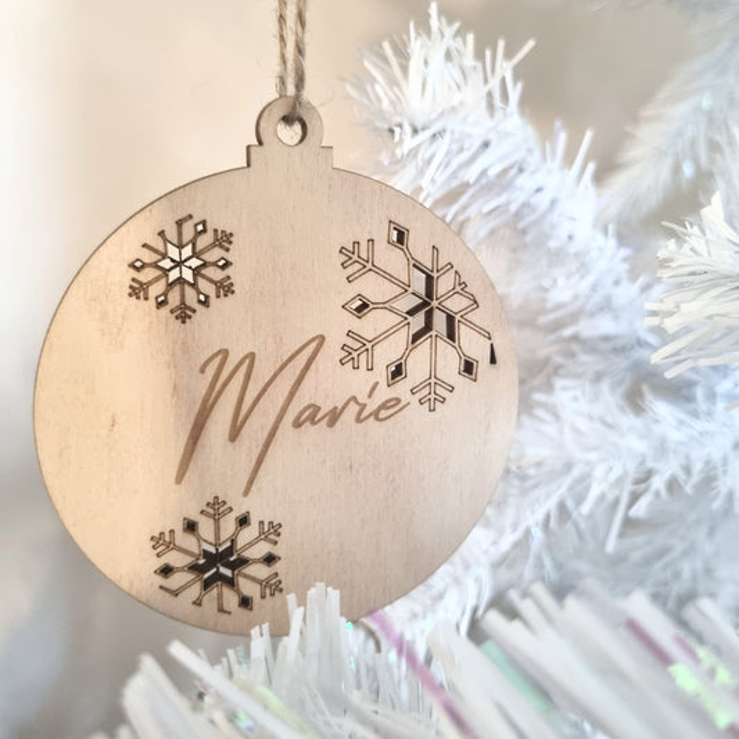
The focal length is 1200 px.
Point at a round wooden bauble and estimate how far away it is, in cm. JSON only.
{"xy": [276, 390], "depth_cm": 20.3}
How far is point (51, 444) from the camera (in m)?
0.195
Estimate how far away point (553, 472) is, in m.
0.234
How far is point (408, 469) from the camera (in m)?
0.211
